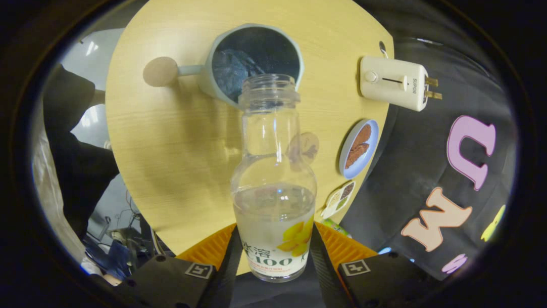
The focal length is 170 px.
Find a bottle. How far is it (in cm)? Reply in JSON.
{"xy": [272, 179], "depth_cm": 9.6}
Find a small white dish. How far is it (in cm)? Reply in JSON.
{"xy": [349, 172], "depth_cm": 46.9}
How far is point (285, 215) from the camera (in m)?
0.095
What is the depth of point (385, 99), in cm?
31.4
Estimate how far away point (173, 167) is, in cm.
20.7
